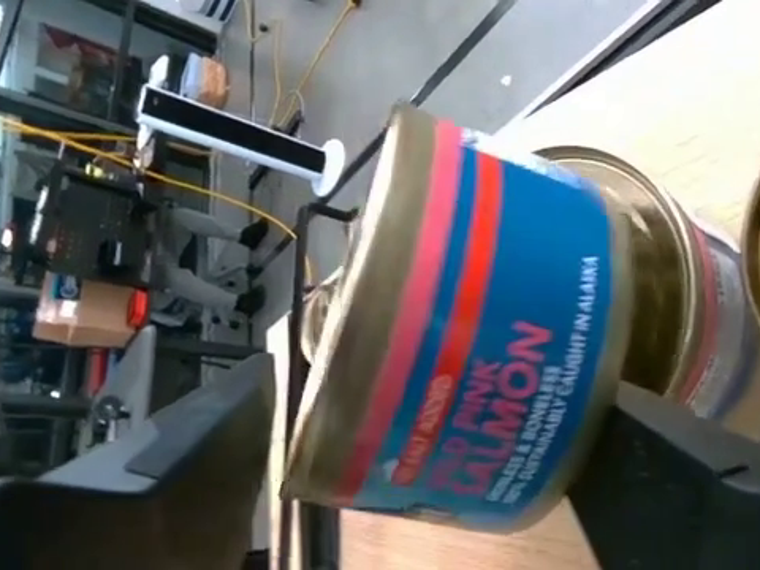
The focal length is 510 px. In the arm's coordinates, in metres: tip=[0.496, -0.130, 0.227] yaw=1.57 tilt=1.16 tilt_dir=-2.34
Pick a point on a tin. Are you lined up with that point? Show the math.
Tin: pixel (472, 319)
Spot straight below the gripper: (638, 395)
Gap right in the picture ≈ 0.036 m (measured parallel to the ground, though from here the point appears left of the landing spot)
Gap up in the picture ≈ 0.001 m
Picture right, in the arm's axes = (cos(yaw), sin(yaw)) = (cos(1.57), sin(1.57)) = (0.001, 1.000)
Picture up, in the arm's axes = (-sin(yaw), cos(yaw)) = (-1.000, 0.001)
Move = gap right × picture right + gap up × picture up = 0.036 × (0.001, 1.000) + 0.001 × (-1.000, 0.001) = (-0.001, 0.036) m
Goal = tip + move = (0.496, -0.130) + (-0.001, 0.036) = (0.495, -0.094) m
Distance to move = √((-0.001)² + 0.036²) = 0.036 m
Lined up (within 0.02 m)? 0.036 ≥ 0.02, so no
